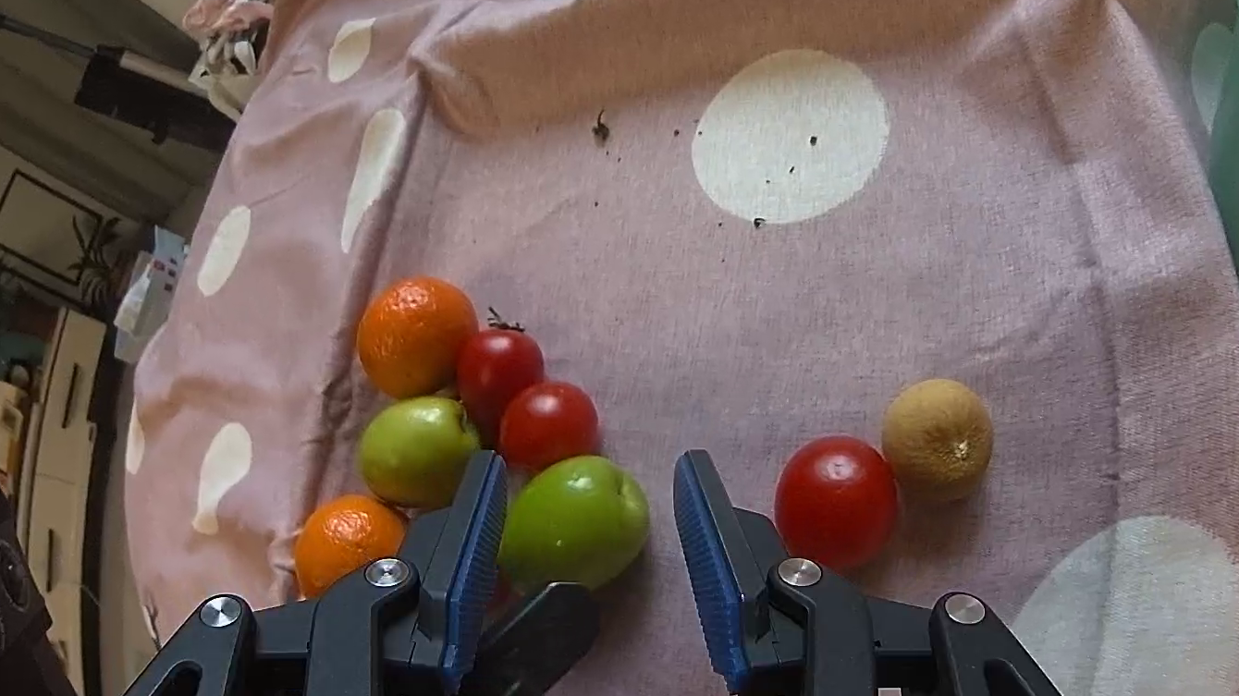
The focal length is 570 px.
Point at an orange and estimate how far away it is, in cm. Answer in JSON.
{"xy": [413, 333], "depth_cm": 17.5}
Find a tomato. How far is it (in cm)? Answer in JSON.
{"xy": [834, 492], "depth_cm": 10.6}
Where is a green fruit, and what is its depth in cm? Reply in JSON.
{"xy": [418, 445], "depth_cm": 16.2}
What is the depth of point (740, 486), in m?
0.140
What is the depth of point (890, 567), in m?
0.112
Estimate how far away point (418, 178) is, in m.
0.231
